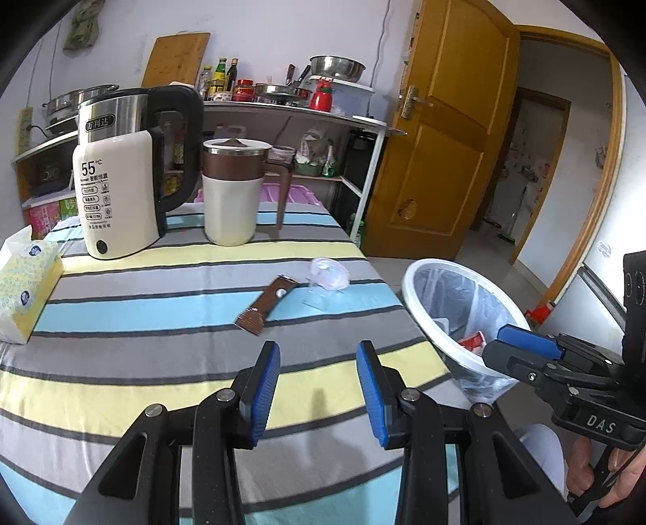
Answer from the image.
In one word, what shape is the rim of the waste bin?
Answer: Round
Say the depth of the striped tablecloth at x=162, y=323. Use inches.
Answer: Approximately 7.8 inches.
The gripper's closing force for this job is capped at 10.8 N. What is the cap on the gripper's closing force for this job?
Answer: The closing force is capped at 10.8 N.
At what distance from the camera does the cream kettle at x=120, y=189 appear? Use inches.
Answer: Approximately 8.3 inches.
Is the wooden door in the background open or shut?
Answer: The wooden door is open.
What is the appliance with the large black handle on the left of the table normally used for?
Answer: Boiling water
